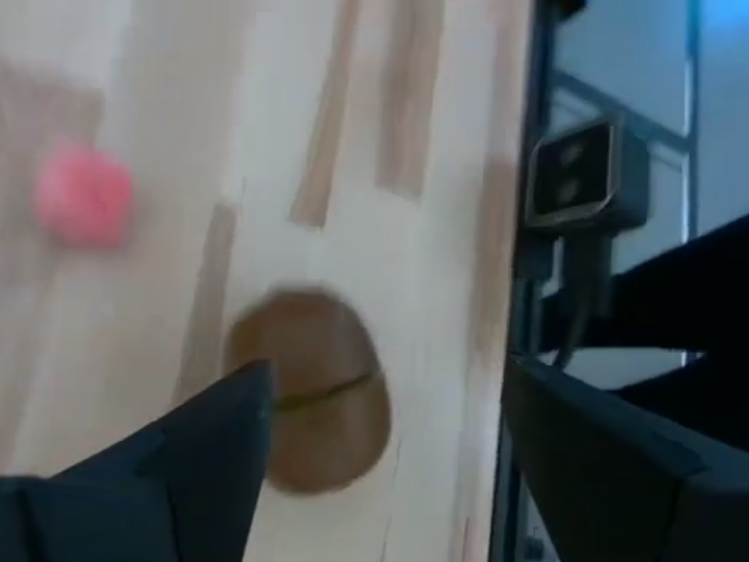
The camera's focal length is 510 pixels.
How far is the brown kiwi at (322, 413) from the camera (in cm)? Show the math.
Physical span: about 6.3 cm
Edges: (277, 292), (348, 484)
Span in pixels = sqrt((348 - 277)^2 + (484 - 292)^2) = 205 px
Distance from the camera = focal length * physical span / span in pixels = 510 * 6.3 / 205 = 15.7 cm
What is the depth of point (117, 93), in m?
0.178
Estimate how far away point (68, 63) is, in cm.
17.2
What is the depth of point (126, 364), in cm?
16.8
